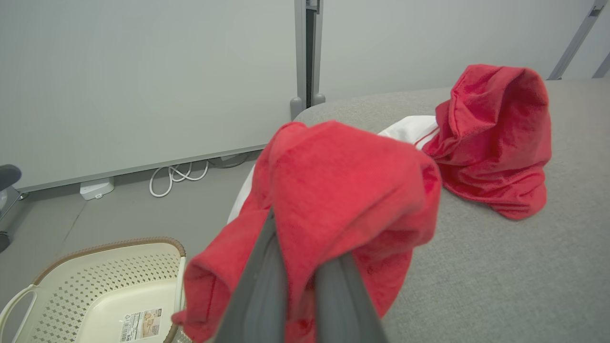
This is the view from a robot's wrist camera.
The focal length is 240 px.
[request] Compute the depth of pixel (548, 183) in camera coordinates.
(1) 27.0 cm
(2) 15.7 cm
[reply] (1) 27.0 cm
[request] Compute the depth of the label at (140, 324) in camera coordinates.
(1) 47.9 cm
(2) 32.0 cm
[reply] (1) 47.9 cm
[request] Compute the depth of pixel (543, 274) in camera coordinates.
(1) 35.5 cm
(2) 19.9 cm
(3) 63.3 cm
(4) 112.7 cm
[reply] (2) 19.9 cm
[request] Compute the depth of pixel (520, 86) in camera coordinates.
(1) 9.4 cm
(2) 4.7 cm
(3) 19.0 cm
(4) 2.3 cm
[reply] (3) 19.0 cm
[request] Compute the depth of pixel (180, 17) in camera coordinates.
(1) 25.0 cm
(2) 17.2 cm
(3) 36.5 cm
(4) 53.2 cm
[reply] (4) 53.2 cm
